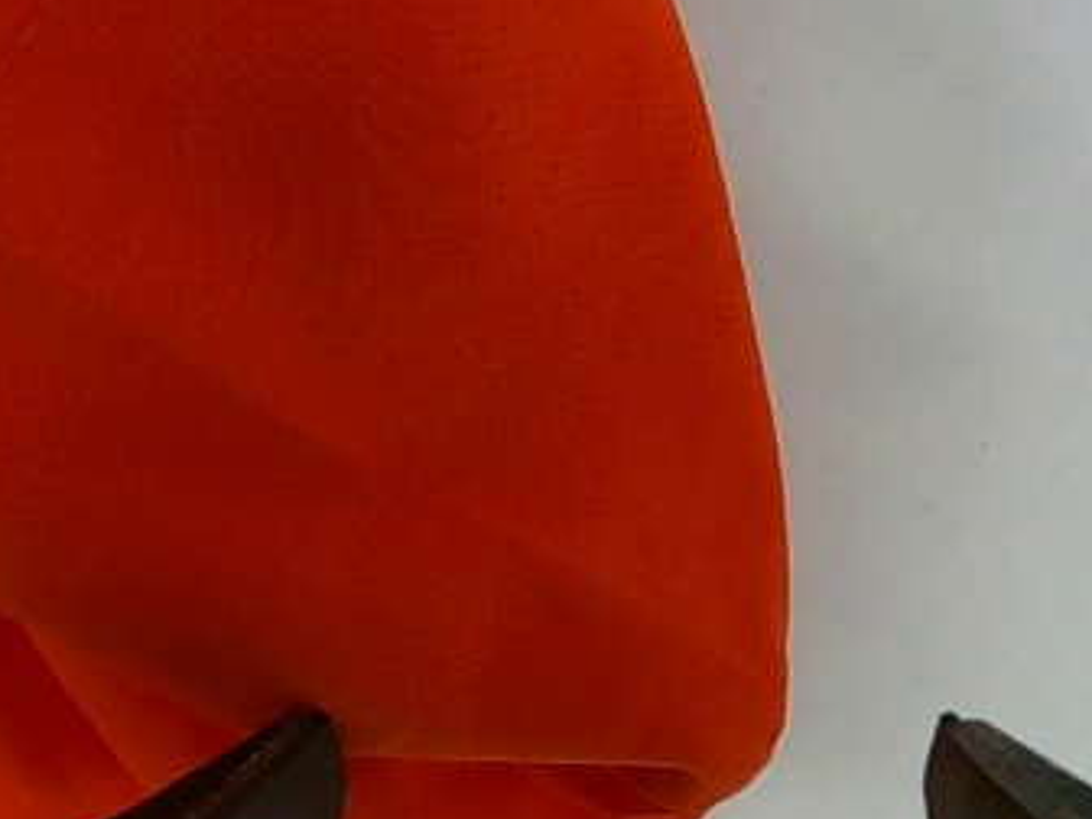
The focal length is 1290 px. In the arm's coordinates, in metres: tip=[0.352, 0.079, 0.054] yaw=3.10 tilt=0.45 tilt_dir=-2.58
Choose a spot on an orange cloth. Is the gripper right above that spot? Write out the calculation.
Orange cloth: pixel (170, 294)
Where the gripper would land: (558, 625)
Offset right in the picture: about -0.038 m
Offset up in the picture: about 0.048 m
Picture right, in the arm's axes = (cos(yaw), sin(yaw)) = (cos(3.10), sin(3.10)) = (-0.999, 0.042)
Picture up, in the arm's axes = (-sin(yaw), cos(yaw)) = (-0.042, -0.999)
Move = offset right * picture right + offset up * picture up = -0.038 * (-0.999, 0.042) + 0.048 * (-0.042, -0.999) = (0.036, -0.050) m
Goal = tip + move = (0.352, 0.079) + (0.036, -0.050) = (0.388, 0.029) m
Distance to move = sqrt(0.036^2 + (-0.050)^2) = 0.062 m
Lined up (within 0.02 m)? 0.062 >= 0.02, so no
